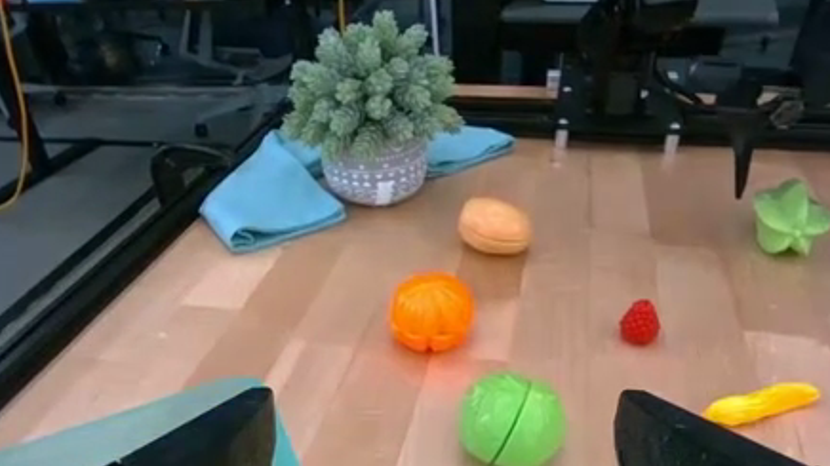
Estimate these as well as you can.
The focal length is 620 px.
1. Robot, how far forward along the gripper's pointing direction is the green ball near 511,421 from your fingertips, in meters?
0.155 meters.
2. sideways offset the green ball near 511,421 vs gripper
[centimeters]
4.6 centimeters right.
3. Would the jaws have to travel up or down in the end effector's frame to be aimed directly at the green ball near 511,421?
Down.
